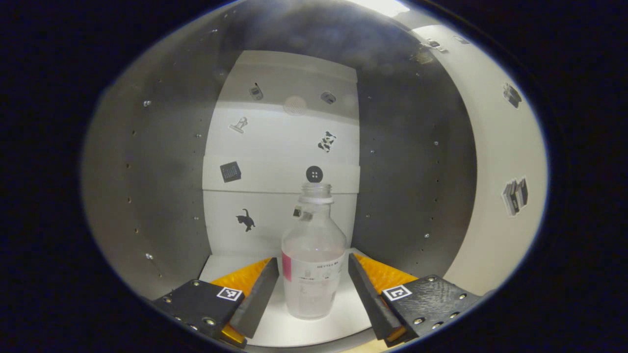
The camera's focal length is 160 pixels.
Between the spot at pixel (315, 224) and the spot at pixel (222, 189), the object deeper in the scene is the spot at pixel (222, 189).
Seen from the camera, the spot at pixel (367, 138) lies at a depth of 36.5cm.
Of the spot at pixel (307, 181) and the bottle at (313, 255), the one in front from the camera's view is the bottle at (313, 255).
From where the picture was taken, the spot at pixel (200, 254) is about 21.2cm away.
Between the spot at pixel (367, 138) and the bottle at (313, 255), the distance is 34.2cm.
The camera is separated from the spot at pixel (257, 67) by 29.3cm.
